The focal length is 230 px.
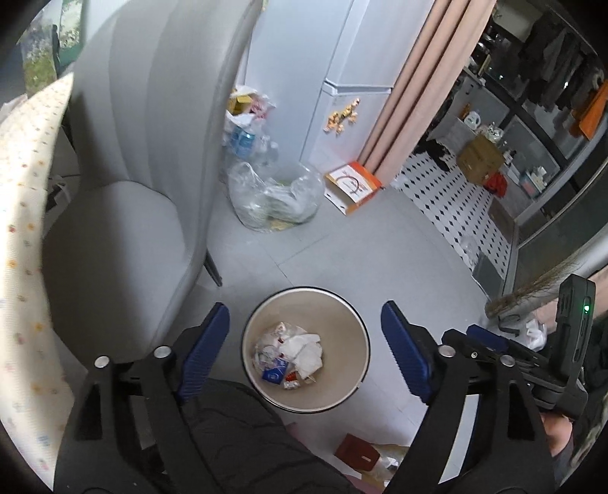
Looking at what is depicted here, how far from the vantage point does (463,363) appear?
0.060m

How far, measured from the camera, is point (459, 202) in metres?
1.551

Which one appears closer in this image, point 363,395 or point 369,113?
point 363,395

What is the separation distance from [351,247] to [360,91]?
672 mm

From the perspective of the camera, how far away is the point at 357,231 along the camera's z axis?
109.7 cm

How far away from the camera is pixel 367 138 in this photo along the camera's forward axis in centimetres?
109.9

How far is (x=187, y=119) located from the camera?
248 mm

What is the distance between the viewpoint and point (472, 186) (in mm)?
1816

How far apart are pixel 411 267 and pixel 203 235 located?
1.004 metres

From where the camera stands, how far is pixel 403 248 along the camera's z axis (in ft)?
3.678

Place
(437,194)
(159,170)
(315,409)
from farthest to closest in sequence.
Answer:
(437,194) → (159,170) → (315,409)

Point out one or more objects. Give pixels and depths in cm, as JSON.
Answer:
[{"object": "chair", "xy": [125, 198], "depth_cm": 41.5}]

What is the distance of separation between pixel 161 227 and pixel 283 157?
2.387 feet

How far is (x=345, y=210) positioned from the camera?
112.3cm

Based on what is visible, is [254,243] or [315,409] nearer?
[315,409]

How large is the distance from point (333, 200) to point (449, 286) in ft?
2.574

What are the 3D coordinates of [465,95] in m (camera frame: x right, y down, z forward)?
(1.532, -1.404, 1.470)

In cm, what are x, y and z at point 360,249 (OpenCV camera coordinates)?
(25.8, 2.5, 105.1)
